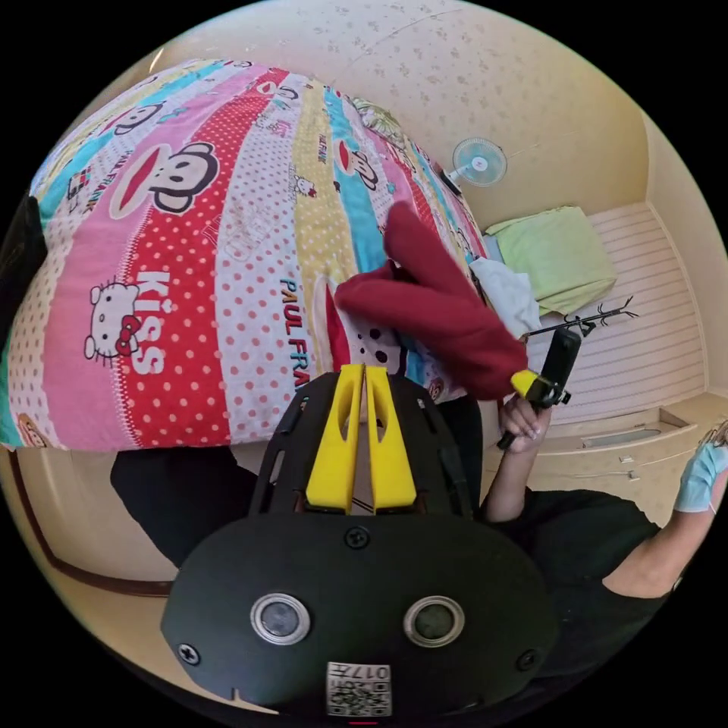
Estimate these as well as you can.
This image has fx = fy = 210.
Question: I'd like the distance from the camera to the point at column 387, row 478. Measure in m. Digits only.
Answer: 0.068

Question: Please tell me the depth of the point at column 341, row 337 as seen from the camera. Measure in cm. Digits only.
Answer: 29.4

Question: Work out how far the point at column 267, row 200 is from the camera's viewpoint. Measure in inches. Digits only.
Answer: 9.6

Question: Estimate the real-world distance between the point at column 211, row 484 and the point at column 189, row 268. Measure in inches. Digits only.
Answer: 9.5

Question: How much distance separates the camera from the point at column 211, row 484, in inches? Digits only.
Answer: 7.2

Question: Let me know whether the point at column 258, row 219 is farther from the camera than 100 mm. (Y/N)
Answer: Y

